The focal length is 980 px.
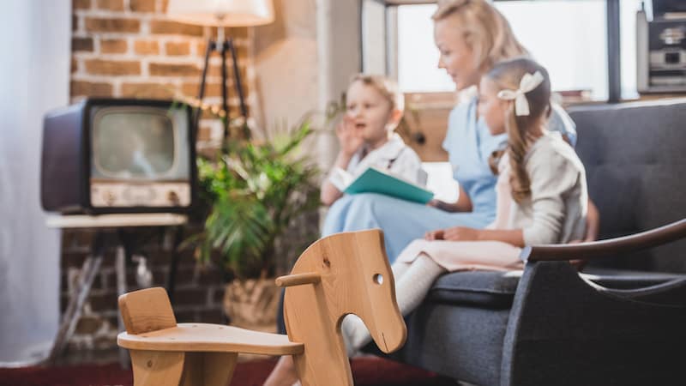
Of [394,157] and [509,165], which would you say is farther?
[394,157]

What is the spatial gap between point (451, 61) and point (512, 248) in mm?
720

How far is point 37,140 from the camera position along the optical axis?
373 centimetres

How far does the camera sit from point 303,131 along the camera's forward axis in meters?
3.61

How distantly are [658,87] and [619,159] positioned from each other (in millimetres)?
1066

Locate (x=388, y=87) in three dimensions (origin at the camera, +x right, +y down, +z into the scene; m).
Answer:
(0.14, -0.33, 3.04)

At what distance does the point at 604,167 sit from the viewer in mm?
2793

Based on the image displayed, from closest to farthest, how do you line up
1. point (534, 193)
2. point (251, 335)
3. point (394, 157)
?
point (251, 335), point (534, 193), point (394, 157)

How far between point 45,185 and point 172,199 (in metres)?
0.46

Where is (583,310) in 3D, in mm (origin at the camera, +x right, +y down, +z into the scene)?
(464, 227, 1891)

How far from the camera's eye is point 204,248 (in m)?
3.60

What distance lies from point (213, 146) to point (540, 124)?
1997 millimetres

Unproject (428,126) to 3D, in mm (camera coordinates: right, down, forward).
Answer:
(338, -263, 3883)

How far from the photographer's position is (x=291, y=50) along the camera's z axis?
4020 millimetres

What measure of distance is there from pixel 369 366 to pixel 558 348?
147cm

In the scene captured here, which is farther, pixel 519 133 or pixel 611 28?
pixel 611 28

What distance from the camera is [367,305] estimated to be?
4.62 feet

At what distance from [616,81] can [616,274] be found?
1481mm

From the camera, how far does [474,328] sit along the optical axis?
2.06 meters

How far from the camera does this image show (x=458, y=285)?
211 cm

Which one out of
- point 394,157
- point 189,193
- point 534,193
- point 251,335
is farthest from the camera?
point 189,193

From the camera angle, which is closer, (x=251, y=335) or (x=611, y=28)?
(x=251, y=335)

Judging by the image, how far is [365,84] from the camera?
119 inches
